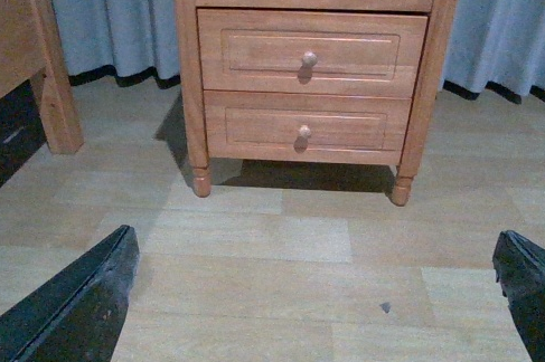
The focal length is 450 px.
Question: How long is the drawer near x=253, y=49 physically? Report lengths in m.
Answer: 0.357

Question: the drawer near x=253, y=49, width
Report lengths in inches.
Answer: 5.3

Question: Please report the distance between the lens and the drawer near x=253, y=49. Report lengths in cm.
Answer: 73.5

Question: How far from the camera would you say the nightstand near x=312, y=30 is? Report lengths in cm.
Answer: 71.3

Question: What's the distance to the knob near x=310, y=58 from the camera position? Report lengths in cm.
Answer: 73.0

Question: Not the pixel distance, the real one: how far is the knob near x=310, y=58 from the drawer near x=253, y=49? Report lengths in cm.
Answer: 9.5

